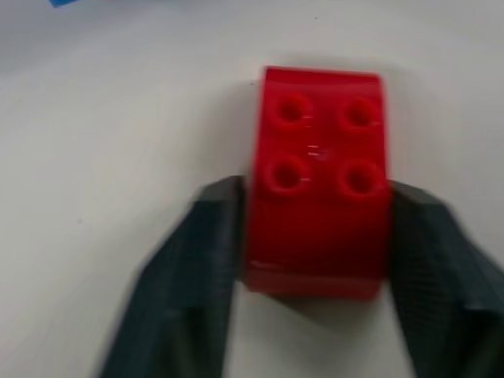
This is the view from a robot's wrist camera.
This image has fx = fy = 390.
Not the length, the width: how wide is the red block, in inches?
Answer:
1.2
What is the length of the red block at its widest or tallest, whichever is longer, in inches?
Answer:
2.2
